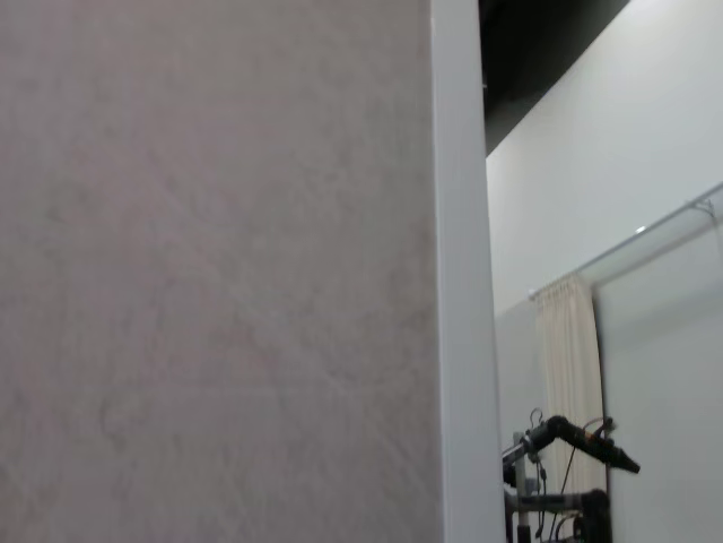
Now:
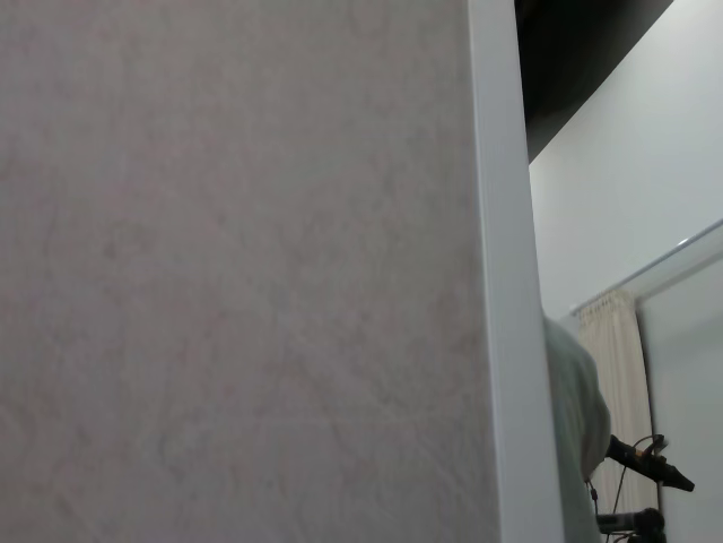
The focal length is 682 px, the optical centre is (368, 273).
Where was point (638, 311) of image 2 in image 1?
[594, 297]
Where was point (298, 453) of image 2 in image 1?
[244, 423]
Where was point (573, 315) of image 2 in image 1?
[531, 299]
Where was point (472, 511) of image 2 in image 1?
[416, 484]
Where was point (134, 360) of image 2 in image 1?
[76, 326]
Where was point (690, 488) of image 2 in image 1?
[636, 470]
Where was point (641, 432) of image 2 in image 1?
[592, 415]
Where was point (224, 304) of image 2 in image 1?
[172, 273]
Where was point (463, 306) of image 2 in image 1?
[416, 282]
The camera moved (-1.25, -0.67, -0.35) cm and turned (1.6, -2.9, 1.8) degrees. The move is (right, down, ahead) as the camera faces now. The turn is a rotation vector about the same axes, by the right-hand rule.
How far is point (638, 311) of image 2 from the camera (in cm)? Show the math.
Same point in image 1: (594, 297)
Lens distortion: small
Without the rotation = (594, 297) rotated by (-1.6, 2.9, -1.8) degrees = (634, 309)
Shift in x = 634 − 638 = -4 px, too small to triangulate
Depth ≈ 390.0 cm
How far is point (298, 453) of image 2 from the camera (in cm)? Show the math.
Same point in image 1: (244, 423)
Lens distortion: small
Without the rotation = (244, 423) rotated by (-1.6, 2.9, -1.8) degrees = (284, 445)
Shift in x = 284 − 298 = -14 px
Pixels from centre = 284 − 368 = -84 px
Depth = (focal length × move right − pixels from centre × move ahead) ÷ shift = (682 × (-1.25) − (-84) × (-0.35)) ÷ (-14) = (-852.5 − 29.4) ÷ (-14) = -881.9 ÷ (-14) = 63.0 cm
